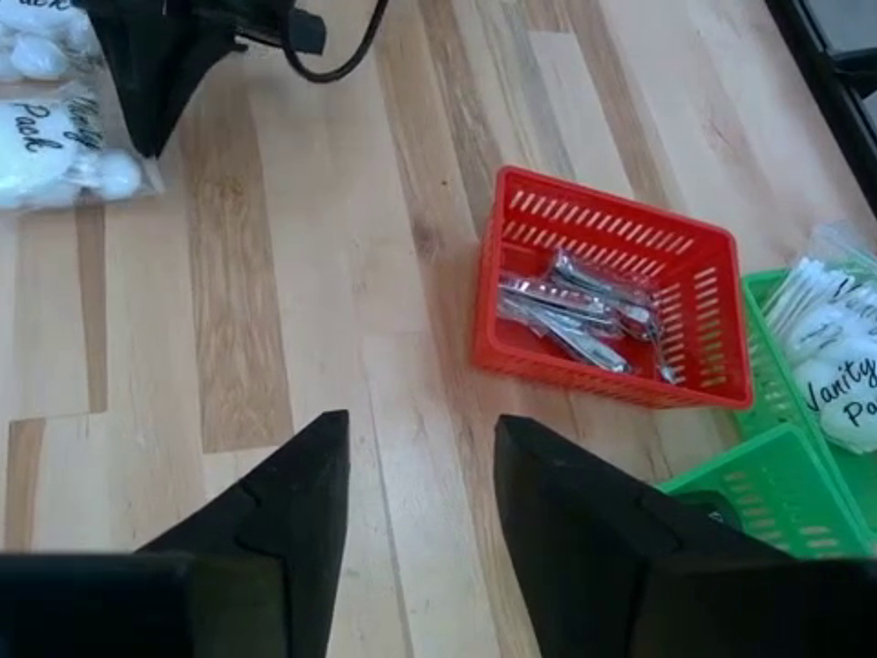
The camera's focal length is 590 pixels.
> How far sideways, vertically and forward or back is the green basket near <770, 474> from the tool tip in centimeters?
21.1 centimetres right, then 13.1 centimetres down, then 18.0 centimetres forward.
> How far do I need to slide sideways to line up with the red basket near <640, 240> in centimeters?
15.6 centimetres right.
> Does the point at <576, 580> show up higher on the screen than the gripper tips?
No.
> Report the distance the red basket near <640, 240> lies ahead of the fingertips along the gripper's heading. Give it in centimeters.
26.3 centimetres.
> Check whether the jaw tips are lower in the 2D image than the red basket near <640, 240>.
Yes.
